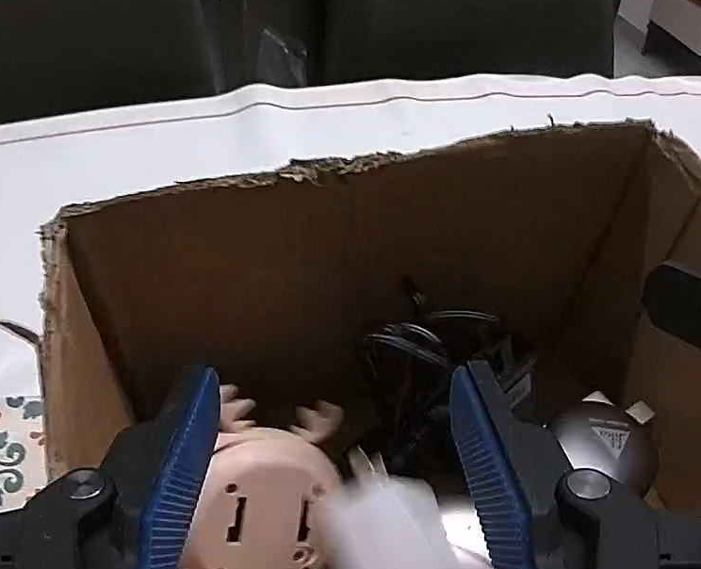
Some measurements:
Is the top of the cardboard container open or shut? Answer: The top of the container is open.
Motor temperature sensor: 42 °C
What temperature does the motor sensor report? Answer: The motor sensor reports 42 °C.
depth from camera for the cardboard box near (342, 286)
[meters] Just the number. Answer: 0.215
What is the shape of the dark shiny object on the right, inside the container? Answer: Rounded, like a disc
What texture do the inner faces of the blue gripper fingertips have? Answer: Ridged
How far is the point at (227, 200) from me, looking through this camera? [meters] Just the number. Answer: 0.171
